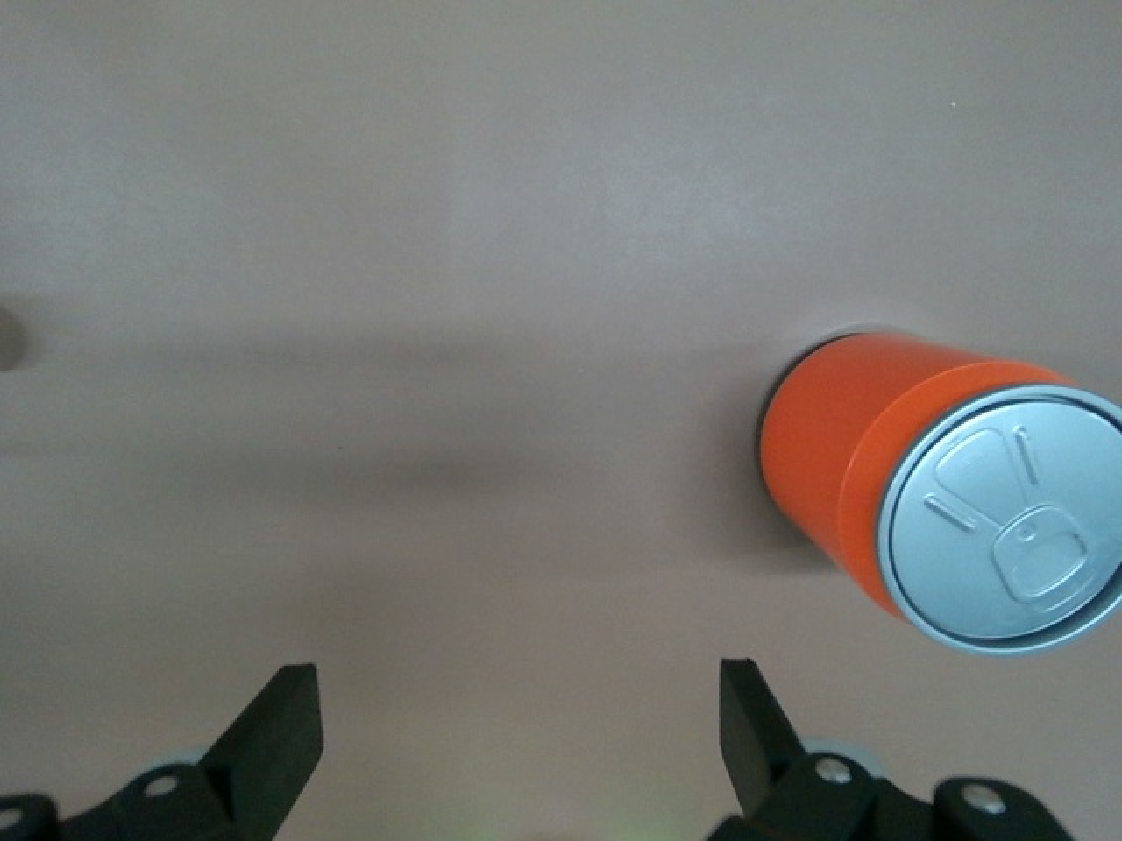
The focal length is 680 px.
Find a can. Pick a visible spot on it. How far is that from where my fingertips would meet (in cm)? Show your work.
Where the fingertips would meet: pixel (520, 670), depth: about 16.4 cm
Can: pixel (952, 473), depth: about 37.9 cm
Ahead = object depth - fingertip depth = 37.9 - 16.4 = 21.5 cm
Right of the fingertips: about 22.9 cm
Down from the fingertips: about -3.1 cm
Straight-line distance = sqrt(ahead^2 + right^2 + down^2) = sqrt(21.5^2 + 22.9^2 + (-3.1)^2) = 31.6 cm
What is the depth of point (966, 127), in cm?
52.5
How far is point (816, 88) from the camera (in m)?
0.52
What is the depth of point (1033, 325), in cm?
56.2
